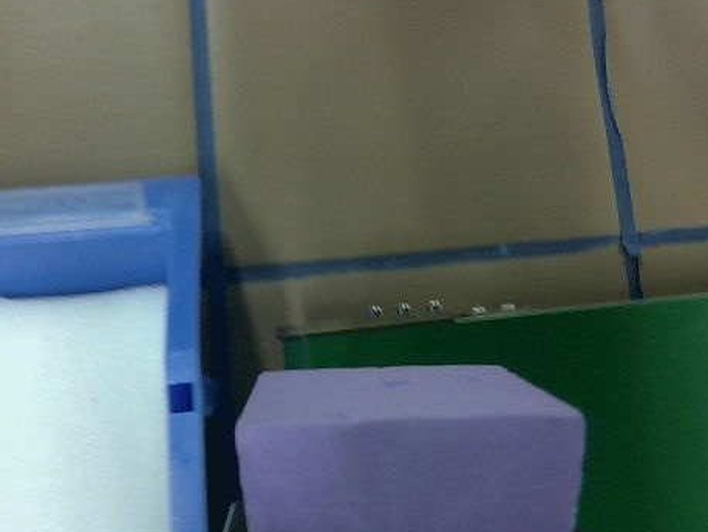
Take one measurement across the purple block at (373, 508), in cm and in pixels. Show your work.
Real span ≈ 6.7 cm
Opposite edges: (245, 508), (577, 508)
Span in pixels = 577 − 245 = 332 px
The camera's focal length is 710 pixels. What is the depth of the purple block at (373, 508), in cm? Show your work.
Depth = focal length × real span ÷ span in pixels = 710 × 6.7 ÷ 332 = 14.3 cm
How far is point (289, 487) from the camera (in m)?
0.148
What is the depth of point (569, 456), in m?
0.141
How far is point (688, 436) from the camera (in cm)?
33.7
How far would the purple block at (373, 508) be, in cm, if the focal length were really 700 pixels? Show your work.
Depth = focal length × real span ÷ span in pixels = 700 × 6.7 ÷ 332 = 14.1 cm
